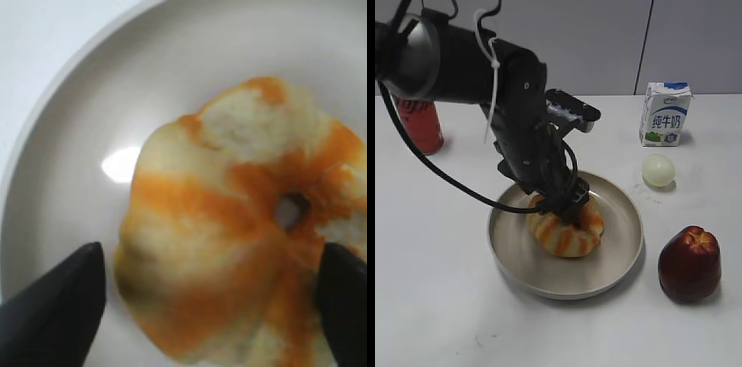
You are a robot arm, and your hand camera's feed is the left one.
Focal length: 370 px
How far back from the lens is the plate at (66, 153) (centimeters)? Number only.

14.8

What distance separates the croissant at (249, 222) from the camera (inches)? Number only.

4.8

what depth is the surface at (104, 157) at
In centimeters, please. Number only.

15.2

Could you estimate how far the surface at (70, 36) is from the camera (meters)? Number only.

0.154

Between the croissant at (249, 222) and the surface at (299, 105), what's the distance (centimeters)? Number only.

4.7

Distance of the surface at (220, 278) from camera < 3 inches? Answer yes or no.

No.

